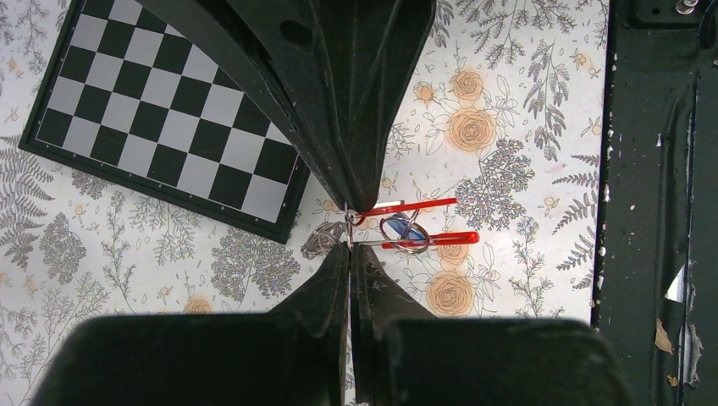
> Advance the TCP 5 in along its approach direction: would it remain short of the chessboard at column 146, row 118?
yes
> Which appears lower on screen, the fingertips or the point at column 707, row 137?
the fingertips
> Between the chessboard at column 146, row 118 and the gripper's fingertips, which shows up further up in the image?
the chessboard at column 146, row 118
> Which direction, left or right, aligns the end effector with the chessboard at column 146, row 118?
left
